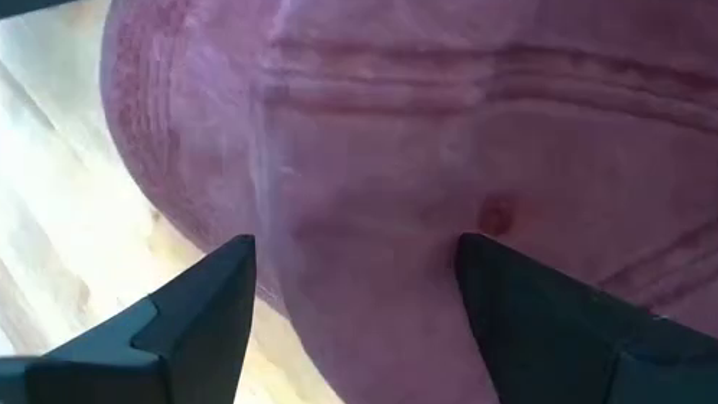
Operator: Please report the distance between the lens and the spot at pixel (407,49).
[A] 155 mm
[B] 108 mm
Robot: [B] 108 mm
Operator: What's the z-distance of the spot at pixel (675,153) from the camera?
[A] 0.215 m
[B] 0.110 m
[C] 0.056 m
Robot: [B] 0.110 m
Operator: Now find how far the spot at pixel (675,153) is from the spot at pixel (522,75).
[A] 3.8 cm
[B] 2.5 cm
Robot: [A] 3.8 cm
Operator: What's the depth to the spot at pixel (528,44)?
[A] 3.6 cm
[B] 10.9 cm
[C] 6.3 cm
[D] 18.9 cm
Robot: [B] 10.9 cm
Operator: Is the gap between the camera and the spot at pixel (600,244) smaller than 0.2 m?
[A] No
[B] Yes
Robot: [B] Yes
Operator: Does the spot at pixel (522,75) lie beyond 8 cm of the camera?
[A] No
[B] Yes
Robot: [B] Yes
